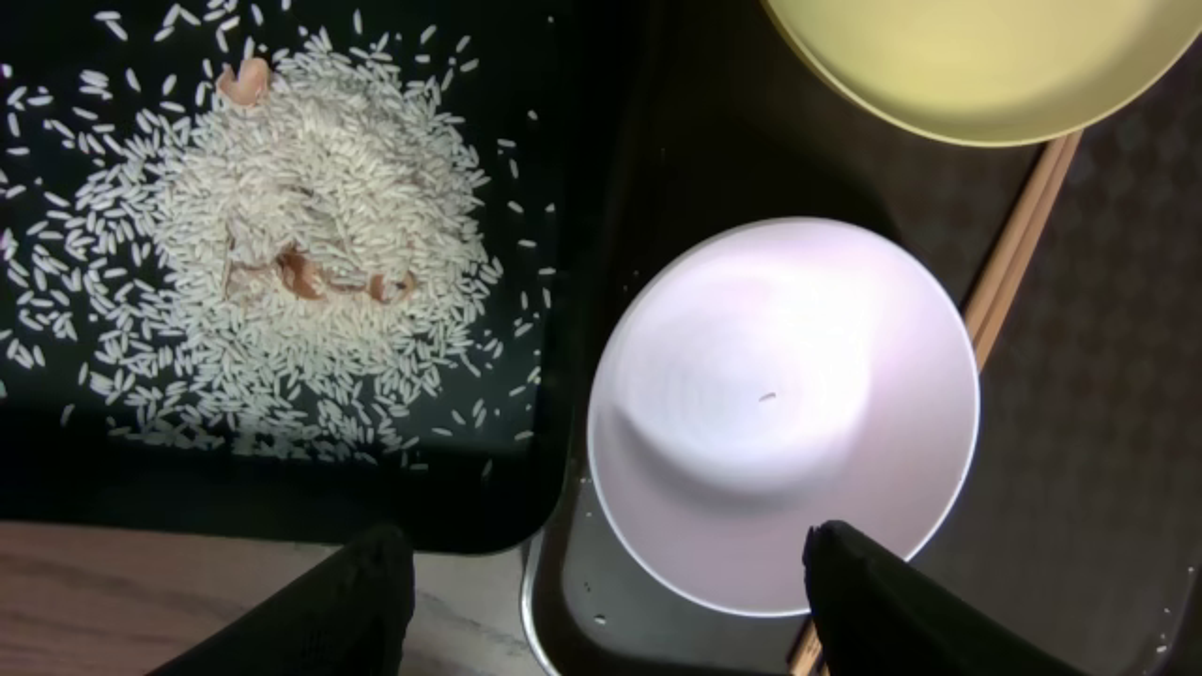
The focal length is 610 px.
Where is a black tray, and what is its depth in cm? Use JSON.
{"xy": [81, 477], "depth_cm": 18.4}
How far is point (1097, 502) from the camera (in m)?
0.250
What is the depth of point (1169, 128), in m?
0.230
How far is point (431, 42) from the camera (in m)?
0.194
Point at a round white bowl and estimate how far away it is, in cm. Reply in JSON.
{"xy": [782, 406], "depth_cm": 22.3}
